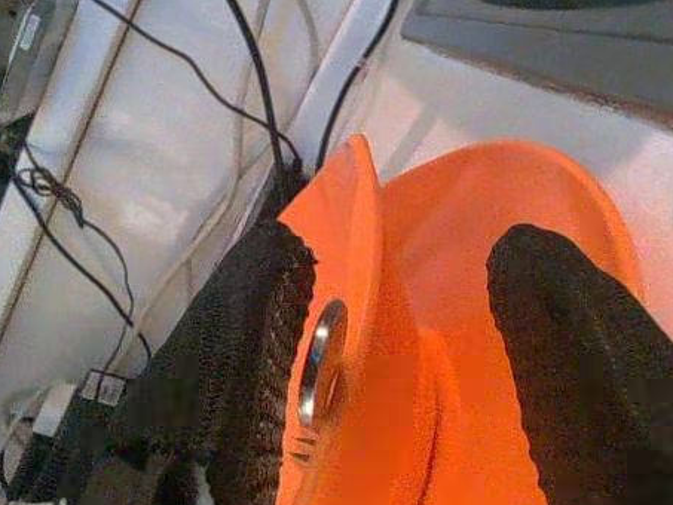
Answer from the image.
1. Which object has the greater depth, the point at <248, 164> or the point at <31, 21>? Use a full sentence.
Out of the point at <248, 164> and the point at <31, 21>, the one further from the camera is the point at <248, 164>.
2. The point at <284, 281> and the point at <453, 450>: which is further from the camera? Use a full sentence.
Of the two, the point at <284, 281> and the point at <453, 450>, the farther is the point at <453, 450>.
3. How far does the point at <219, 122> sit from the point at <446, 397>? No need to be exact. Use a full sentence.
The straight-line distance between the point at <446, 397> and the point at <219, 122> is 16in.
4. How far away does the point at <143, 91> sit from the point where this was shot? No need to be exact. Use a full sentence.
In camera coordinates, the point at <143, 91> has a depth of 20in.
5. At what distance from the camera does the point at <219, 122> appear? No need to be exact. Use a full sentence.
Seen from the camera, the point at <219, 122> lies at a depth of 21in.
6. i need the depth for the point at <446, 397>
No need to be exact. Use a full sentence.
The distance between the lens and the point at <446, 397> is 8in.
